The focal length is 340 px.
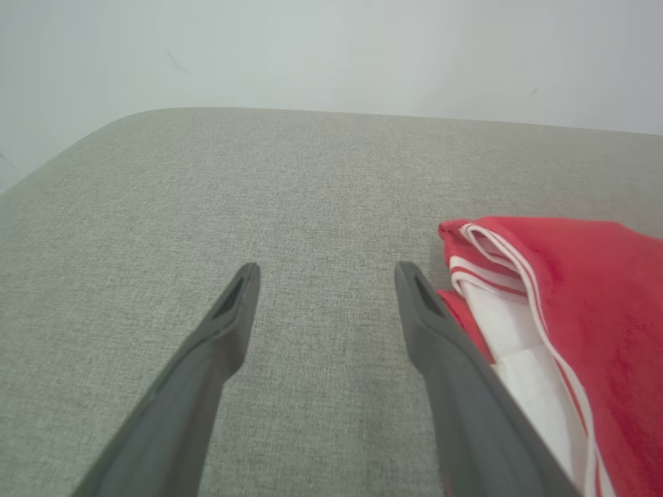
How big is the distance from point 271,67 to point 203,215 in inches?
16.96

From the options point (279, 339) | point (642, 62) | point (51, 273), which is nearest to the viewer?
point (279, 339)

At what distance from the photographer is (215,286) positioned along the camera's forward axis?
0.184 meters

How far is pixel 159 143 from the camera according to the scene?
32.6 centimetres

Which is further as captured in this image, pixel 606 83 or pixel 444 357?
pixel 606 83

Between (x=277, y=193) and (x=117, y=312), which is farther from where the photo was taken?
(x=277, y=193)

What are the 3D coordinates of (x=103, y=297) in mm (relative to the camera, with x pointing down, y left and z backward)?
(27, 127, -179)

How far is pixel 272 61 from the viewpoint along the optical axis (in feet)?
1.816

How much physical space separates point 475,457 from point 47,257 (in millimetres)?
256

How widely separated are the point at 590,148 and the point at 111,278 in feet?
1.392

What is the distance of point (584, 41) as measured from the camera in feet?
1.632

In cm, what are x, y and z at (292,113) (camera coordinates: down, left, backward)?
(-15.5, 4.5, -38.7)

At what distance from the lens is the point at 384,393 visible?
0.475ft

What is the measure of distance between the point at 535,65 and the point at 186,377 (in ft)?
2.149

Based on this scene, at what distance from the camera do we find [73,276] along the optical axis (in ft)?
0.624

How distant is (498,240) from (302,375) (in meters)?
0.118

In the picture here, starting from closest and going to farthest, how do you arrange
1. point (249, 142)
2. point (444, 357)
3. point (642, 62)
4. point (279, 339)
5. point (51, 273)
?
point (444, 357), point (279, 339), point (51, 273), point (249, 142), point (642, 62)

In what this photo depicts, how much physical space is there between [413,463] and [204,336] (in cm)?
10.3

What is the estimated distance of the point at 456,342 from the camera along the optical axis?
0.077 metres

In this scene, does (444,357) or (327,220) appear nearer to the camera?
(444,357)

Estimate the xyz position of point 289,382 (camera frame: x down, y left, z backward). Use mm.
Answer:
(61, 19, -147)

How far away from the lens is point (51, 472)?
0.397 feet

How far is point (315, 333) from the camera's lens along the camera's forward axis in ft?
0.539
